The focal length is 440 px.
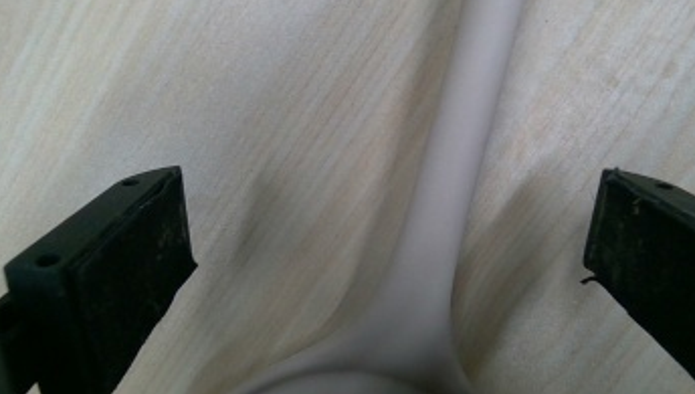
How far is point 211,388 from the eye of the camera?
11.8cm

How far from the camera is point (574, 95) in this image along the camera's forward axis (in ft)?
0.35

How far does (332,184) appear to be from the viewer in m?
0.11

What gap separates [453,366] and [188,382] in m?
0.07

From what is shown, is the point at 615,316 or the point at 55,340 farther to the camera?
the point at 615,316

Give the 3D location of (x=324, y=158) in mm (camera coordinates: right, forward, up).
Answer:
(-6, 113, 10)

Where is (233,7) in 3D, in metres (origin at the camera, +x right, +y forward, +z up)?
(-0.029, 0.112, 0.049)

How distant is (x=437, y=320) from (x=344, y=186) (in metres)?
0.04

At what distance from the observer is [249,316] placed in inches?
4.57

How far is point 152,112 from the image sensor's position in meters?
0.12

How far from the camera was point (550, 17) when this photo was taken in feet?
0.35

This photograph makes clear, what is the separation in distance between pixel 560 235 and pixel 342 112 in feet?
0.21

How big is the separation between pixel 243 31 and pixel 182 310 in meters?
0.07

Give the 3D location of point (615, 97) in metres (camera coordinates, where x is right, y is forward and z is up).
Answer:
(0.067, 0.108, 0.025)

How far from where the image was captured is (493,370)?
0.370 ft

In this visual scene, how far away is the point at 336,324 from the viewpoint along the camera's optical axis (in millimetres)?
113

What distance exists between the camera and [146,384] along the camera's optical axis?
0.12 m

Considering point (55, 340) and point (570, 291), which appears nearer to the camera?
point (55, 340)

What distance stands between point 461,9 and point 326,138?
4.7cm

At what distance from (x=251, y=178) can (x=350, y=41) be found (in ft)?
0.14

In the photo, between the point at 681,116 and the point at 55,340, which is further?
the point at 681,116
